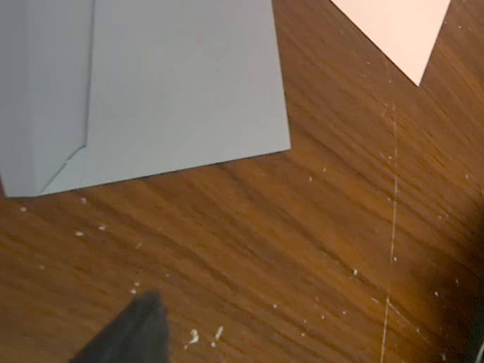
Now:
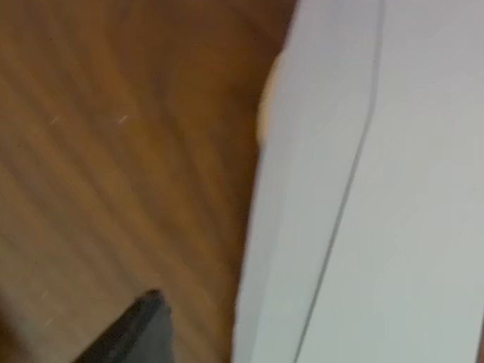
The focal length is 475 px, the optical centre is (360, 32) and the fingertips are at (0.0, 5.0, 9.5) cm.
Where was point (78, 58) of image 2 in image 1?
out of view
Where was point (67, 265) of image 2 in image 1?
out of view
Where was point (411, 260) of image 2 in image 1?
[188, 44]
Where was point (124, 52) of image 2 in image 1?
out of view
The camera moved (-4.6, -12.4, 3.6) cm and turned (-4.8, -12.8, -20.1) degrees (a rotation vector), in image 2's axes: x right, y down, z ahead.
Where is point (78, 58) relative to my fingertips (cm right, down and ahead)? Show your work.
Same point in image 1: out of view, so can't triangulate
Estimated depth: about 14.1 cm
Right of the camera = (x - centre x) * depth / focal length = (78 - 360) * 14.1 / 475 = -8.4 cm
Down from the camera = (y - centre y) * depth / focal length = (58 - 32) * 14.1 / 475 = 0.8 cm
Offset = (right, down, depth) - fingertips = (-8.4, 0.8, 14.1) - (0.0, 5.0, 9.5) = (-8.4, -4.2, 4.6) cm
Is that point where the fingertips would close? no
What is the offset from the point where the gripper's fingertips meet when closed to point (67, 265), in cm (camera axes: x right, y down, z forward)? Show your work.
Same point in image 1: out of view, so can't triangulate
Estimated depth: about 14.1 cm
Right of the camera: about -8.7 cm
Down from the camera: about 6.4 cm
Offset = (right, down, depth) - fingertips = (-8.7, 6.4, 14.1) - (0.0, 5.0, 9.5) = (-8.7, 1.4, 4.6) cm
Is that point where the fingertips would close? no
